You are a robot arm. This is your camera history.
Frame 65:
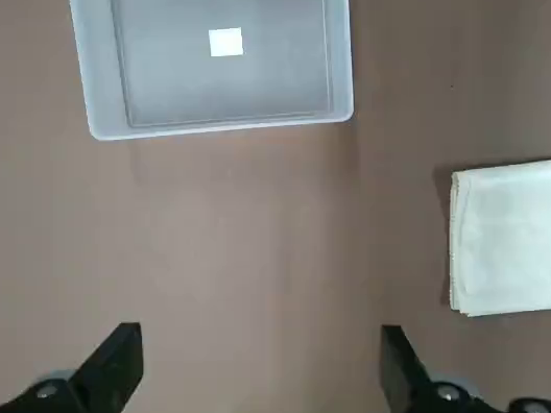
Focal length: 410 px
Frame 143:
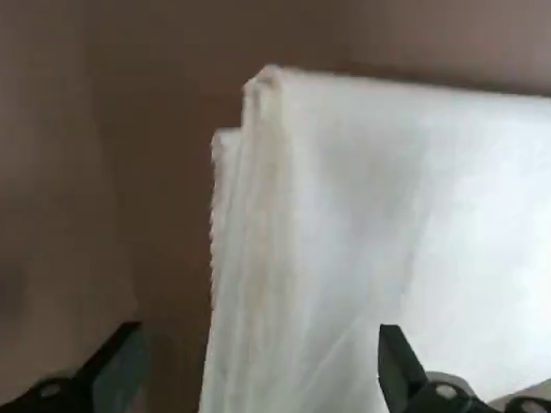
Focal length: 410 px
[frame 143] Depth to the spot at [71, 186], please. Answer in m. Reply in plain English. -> The distance from the camera to the spot at [71, 186] comes out to 0.151 metres.
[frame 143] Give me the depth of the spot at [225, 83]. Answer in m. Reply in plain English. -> The spot at [225, 83] sits 0.164 metres from the camera.
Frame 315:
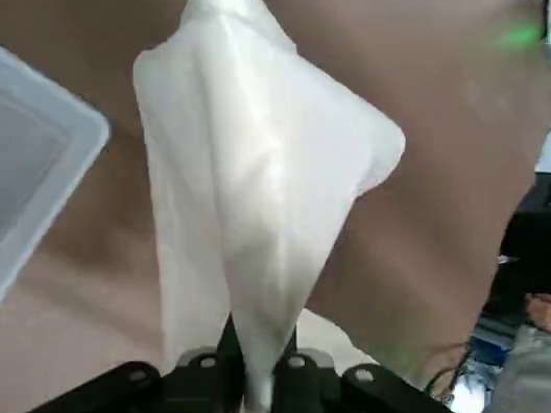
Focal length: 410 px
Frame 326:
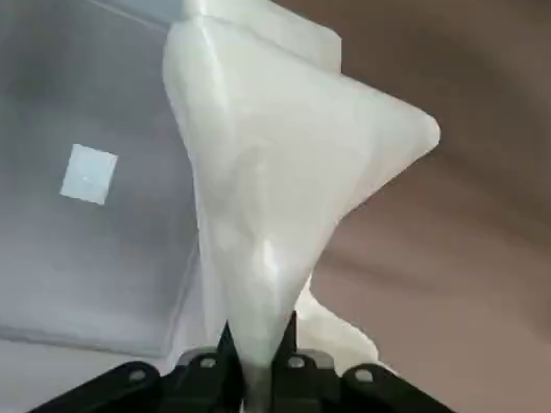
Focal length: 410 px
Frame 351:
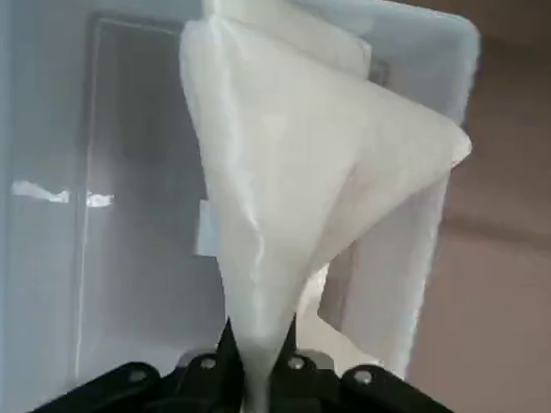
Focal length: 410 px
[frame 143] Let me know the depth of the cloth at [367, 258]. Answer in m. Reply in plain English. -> The scene depth at the cloth at [367, 258] is 0.214 metres.
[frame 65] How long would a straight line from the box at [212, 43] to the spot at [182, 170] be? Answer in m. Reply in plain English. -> Measured point to point, the box at [212, 43] and the spot at [182, 170] are 0.187 metres apart.
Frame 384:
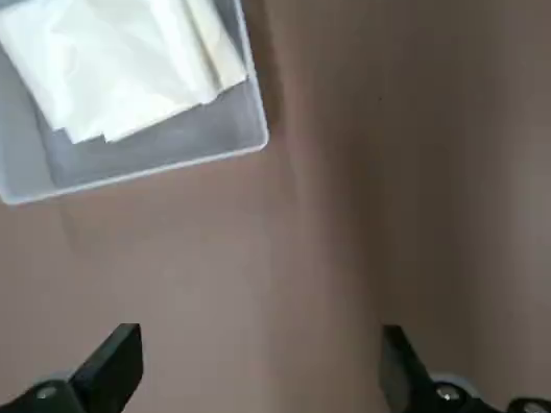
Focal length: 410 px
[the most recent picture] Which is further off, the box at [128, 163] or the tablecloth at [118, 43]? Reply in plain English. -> Of the box at [128, 163] and the tablecloth at [118, 43], the one with the larger depth is the box.
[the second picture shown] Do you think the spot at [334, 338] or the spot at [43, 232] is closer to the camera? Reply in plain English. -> In the depth comparison of the spot at [334, 338] and the spot at [43, 232], the closer one is the spot at [43, 232].
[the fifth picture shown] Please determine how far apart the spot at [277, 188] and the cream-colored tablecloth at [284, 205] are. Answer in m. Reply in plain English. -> The real-world distance between the spot at [277, 188] and the cream-colored tablecloth at [284, 205] is approximately 0.006 metres.
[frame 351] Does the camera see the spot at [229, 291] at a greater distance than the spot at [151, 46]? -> no
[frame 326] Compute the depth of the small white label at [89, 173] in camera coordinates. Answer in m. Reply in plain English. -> Measured from the camera, the small white label at [89, 173] is 0.351 metres away.
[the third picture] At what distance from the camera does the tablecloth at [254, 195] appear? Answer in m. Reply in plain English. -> The range from the camera to the tablecloth at [254, 195] is 0.121 metres.
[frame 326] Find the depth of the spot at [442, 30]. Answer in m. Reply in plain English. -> The image puts the spot at [442, 30] at a depth of 0.434 metres.
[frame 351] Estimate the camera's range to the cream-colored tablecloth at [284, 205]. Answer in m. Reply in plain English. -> The cream-colored tablecloth at [284, 205] appears at a camera distance of 0.132 metres.
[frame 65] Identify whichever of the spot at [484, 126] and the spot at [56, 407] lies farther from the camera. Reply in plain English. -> Comparing how far the spot at [484, 126] and the spot at [56, 407] are from the camera, the farther is the spot at [484, 126].
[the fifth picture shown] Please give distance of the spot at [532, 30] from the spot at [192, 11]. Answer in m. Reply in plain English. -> As the crow flies, the spot at [532, 30] to the spot at [192, 11] is 0.256 metres.
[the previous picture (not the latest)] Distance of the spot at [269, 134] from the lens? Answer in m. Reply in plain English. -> From the lens, the spot at [269, 134] is about 0.132 metres away.
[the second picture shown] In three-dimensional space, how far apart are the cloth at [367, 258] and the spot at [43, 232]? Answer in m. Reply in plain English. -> Going straight from the cloth at [367, 258] to the spot at [43, 232] covers 0.150 metres.
